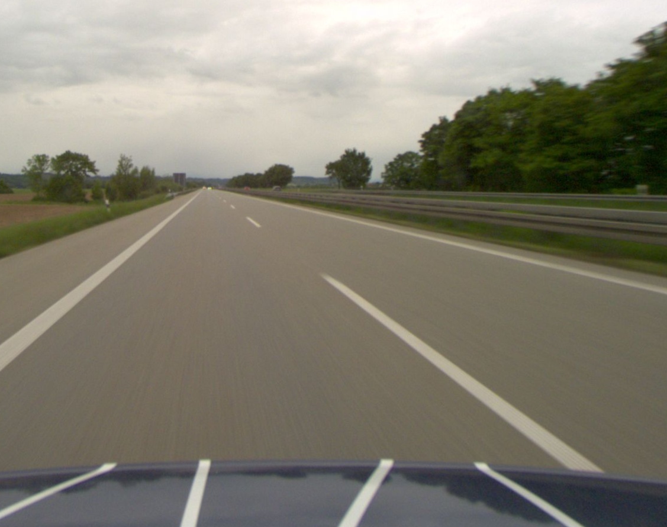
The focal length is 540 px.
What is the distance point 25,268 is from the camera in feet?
35.0

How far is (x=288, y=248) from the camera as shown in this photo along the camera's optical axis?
13890 mm

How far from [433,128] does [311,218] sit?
48239mm

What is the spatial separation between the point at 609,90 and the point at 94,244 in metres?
35.7

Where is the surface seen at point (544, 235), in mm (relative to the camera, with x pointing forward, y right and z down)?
(13539, 4447, -725)

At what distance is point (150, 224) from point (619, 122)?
101 ft

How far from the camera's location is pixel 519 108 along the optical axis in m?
52.5

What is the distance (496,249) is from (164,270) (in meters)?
7.55

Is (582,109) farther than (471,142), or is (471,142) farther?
(471,142)

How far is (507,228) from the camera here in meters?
14.3

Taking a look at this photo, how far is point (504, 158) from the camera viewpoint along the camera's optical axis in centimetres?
5213

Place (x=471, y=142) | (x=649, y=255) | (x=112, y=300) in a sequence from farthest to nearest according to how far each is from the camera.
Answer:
(x=471, y=142)
(x=649, y=255)
(x=112, y=300)

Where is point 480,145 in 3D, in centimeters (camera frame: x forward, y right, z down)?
(5878, 1407, -1229)

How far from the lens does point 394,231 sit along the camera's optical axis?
17950 mm

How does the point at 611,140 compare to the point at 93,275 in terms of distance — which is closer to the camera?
the point at 93,275

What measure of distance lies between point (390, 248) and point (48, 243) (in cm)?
1022

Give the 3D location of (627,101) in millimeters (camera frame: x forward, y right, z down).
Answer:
(36406, 16882, -9979)

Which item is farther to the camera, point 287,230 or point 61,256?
point 287,230

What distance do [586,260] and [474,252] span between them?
6.91ft

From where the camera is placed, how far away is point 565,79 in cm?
5285

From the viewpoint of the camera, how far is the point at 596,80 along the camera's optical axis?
45.3m

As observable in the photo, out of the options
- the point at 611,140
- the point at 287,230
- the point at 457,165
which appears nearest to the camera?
the point at 287,230

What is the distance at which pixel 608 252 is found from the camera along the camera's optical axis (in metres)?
11.6
